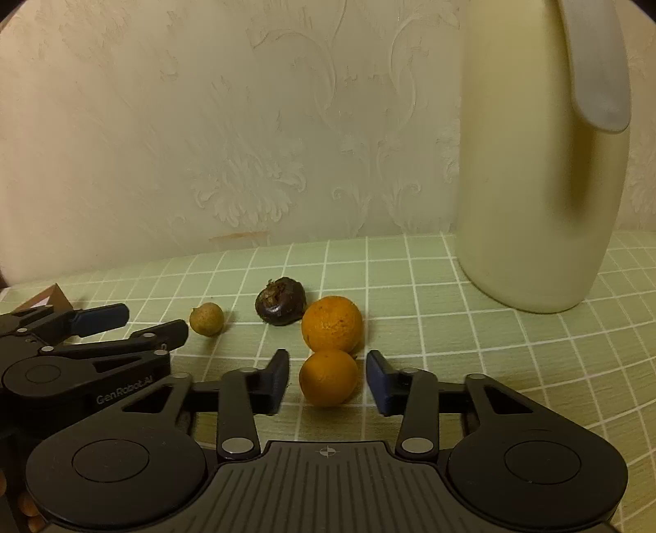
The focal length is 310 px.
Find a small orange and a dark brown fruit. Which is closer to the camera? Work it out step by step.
Small orange: pixel (328, 377), depth ≈ 15.6 cm
Dark brown fruit: pixel (281, 301), depth ≈ 21.9 cm
Depths: 15.6 < 21.9
Closer: small orange
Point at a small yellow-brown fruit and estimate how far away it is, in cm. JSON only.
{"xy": [206, 319], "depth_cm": 21.7}
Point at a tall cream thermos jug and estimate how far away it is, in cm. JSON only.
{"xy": [540, 164], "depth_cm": 12.8}
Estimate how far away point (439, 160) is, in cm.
26.1
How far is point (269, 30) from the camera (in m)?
0.197
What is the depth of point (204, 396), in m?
0.083
